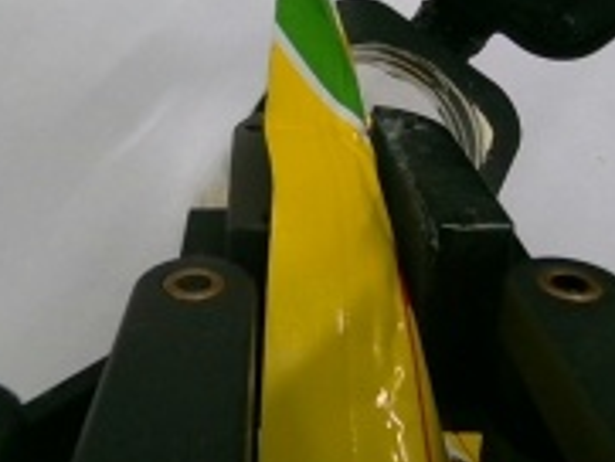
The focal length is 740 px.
### need distance the bag seen at [324, 314] to the container seen at [423, 86]
No need to be exact.
16 cm

### Looking at this photo, would you say the container seen at [423, 86] is nearer to the camera than the bag seen at [324, 314]?
no

### How far from the camera would you say the surface at [35, 439] is? No need to be exact.
7 cm

### Could you check which is nearer to the camera, the surface at [507, 86] or the surface at [174, 76]?
the surface at [174, 76]

### does the camera sit more than 21 cm from the surface at [378, 215]
no

### How distant is the surface at [334, 222] from the surface at [174, 76]? No need to be exact.
21 cm

